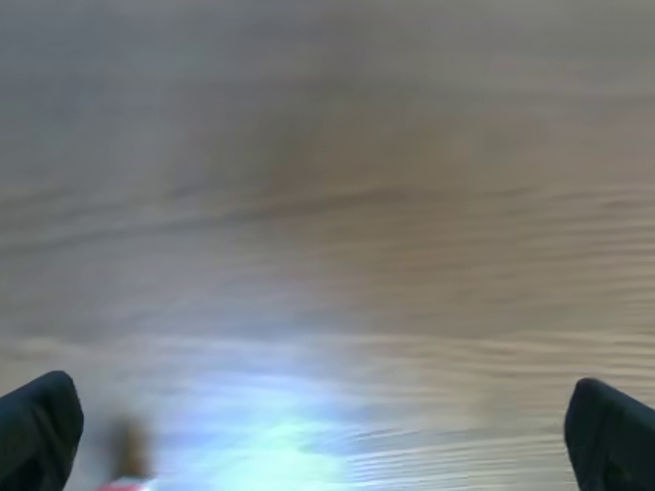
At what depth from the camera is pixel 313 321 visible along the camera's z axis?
16.03 inches

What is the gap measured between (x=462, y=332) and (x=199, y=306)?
0.218m

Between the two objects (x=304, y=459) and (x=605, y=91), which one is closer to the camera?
(x=304, y=459)

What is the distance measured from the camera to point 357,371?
1.316 feet

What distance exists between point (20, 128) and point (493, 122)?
41.4cm

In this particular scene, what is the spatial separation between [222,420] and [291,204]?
183 mm

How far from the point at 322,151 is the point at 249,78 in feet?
0.307

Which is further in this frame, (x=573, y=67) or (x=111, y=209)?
(x=573, y=67)

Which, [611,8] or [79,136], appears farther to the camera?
[611,8]

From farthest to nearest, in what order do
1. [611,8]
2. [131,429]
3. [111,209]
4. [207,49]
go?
[611,8] > [207,49] > [111,209] > [131,429]

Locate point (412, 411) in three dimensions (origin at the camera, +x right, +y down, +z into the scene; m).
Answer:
(0.068, 0.133, 0.398)

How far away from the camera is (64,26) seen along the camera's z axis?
1.443 feet

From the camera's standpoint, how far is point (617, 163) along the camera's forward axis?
1.494 ft

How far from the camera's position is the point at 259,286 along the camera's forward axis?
0.410 meters

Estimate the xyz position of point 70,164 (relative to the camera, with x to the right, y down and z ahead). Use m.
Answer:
(-0.218, -0.068, 0.418)

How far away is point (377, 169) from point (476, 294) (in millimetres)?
136

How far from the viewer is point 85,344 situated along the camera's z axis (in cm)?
39.0

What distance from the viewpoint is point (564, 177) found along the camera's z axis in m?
0.449

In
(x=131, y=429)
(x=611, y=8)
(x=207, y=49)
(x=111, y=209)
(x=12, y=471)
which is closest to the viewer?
(x=12, y=471)

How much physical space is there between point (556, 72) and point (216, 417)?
430mm

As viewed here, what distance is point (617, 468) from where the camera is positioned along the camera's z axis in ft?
0.272

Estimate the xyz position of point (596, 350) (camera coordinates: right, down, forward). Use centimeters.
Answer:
(22.6, 8.9, 42.0)

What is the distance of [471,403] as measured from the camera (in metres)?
0.404
